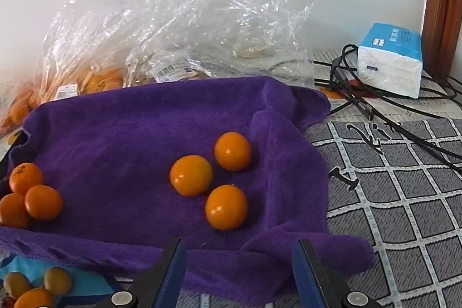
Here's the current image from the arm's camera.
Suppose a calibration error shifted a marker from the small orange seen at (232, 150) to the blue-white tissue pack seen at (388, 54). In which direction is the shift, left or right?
Right.
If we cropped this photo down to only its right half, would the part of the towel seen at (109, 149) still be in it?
No.
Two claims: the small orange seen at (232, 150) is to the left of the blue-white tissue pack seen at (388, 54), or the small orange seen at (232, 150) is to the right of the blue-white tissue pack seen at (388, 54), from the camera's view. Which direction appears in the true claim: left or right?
Left.
